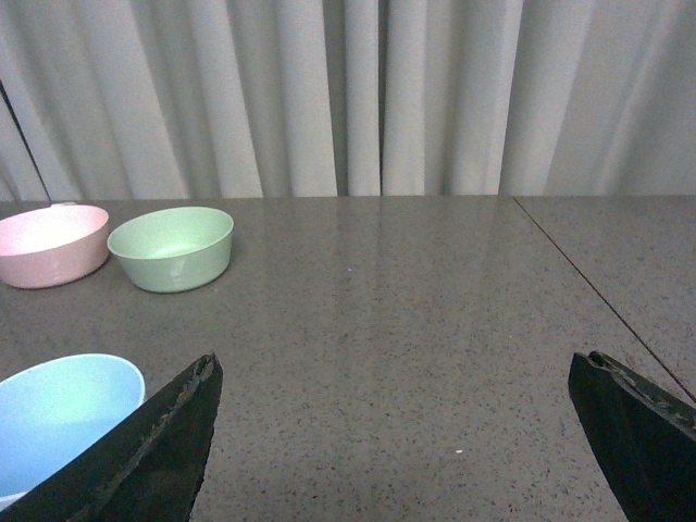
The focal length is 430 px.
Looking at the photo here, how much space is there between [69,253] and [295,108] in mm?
322

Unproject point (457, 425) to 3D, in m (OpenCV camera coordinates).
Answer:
(0.068, 0.101, 0.272)

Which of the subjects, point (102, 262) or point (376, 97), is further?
point (376, 97)

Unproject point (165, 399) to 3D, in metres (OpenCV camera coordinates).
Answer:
(-0.034, 0.025, 0.079)

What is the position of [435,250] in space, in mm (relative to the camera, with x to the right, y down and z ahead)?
(96, -17, 483)

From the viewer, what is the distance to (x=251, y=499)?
0.232m

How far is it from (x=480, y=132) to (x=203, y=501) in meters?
0.541

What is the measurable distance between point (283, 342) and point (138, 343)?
116 millimetres

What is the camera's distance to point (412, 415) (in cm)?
27.9

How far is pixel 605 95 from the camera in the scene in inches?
23.07

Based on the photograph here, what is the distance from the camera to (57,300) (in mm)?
396

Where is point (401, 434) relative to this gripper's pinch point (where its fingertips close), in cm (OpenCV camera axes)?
(2.5, 8.2, 16.7)

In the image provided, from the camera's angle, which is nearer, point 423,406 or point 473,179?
point 423,406

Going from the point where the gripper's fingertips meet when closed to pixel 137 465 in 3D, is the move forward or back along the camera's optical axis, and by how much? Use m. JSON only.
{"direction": "back", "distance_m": 0.034}

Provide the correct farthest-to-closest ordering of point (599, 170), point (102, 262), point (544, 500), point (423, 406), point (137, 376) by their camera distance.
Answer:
1. point (599, 170)
2. point (102, 262)
3. point (423, 406)
4. point (544, 500)
5. point (137, 376)

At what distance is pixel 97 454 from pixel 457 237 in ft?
1.569

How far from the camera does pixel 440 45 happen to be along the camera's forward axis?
54.6cm

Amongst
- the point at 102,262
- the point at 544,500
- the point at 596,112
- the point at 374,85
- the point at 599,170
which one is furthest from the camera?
the point at 599,170

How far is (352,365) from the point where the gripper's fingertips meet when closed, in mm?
227

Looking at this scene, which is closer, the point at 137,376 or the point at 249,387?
the point at 137,376

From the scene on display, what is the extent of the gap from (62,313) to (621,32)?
707mm

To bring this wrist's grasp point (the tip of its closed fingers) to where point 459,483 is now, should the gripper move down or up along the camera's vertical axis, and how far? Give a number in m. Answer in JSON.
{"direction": "down", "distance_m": 0.099}

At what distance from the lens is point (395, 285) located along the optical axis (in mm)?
419

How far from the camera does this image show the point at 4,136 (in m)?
0.570

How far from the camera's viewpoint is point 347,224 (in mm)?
541

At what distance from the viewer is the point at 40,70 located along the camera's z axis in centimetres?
54.4
